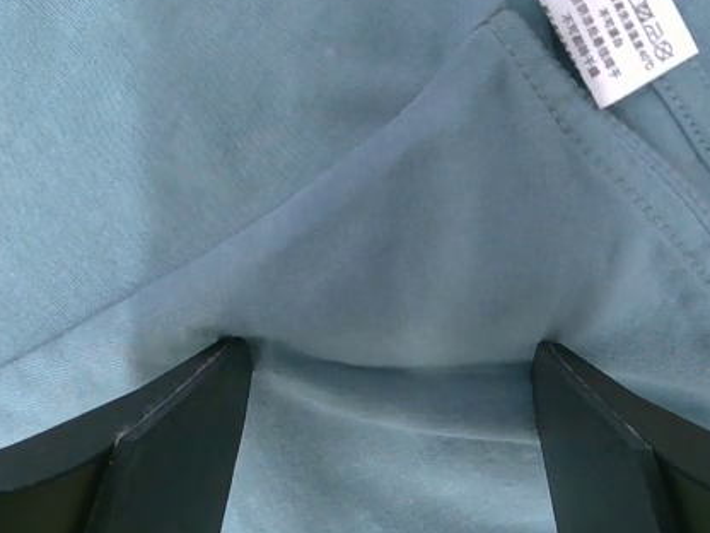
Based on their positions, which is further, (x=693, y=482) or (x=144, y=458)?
(x=144, y=458)

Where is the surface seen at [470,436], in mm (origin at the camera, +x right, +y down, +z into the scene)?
(26, 38, 147)

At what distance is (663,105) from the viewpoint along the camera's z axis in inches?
5.13

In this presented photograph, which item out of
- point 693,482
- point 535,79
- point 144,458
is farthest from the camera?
point 535,79

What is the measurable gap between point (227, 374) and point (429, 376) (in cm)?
4.4

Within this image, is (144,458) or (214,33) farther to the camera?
(214,33)

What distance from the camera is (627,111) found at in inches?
5.16

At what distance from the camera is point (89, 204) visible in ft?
0.470

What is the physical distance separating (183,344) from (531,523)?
0.295 feet

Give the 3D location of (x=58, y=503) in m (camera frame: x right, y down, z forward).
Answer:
(-0.030, 0.024, 0.070)

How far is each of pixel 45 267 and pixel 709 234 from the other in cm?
13.9

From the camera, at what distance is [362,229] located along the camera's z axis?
0.138 metres

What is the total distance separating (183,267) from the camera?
144 mm

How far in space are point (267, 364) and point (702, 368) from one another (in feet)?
0.308

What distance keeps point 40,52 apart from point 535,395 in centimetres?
12.5

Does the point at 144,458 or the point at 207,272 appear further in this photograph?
the point at 207,272

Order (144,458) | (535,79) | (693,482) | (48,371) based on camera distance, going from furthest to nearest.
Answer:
(48,371) > (535,79) > (144,458) > (693,482)

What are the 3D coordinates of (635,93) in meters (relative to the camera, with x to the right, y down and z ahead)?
(0.056, -0.035, 0.130)

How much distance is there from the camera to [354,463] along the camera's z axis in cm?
15.5

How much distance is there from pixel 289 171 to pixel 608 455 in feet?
0.266

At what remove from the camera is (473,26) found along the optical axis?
129mm

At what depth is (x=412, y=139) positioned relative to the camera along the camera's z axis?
13.3cm

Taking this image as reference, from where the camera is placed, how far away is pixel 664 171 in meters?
0.130
